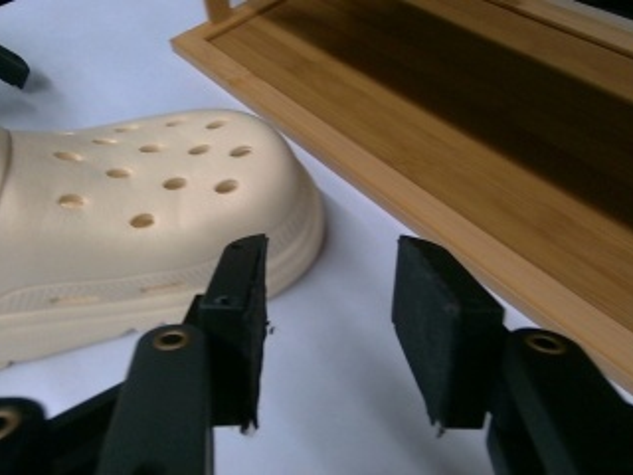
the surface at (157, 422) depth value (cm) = 5.1
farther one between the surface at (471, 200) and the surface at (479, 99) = surface at (479, 99)
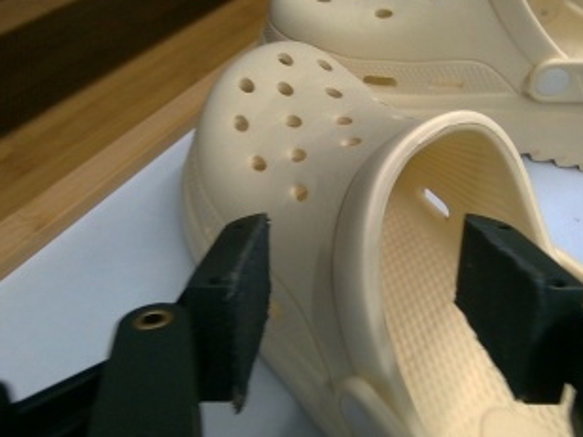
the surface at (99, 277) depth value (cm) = 20.2
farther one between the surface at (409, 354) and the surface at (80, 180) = surface at (80, 180)
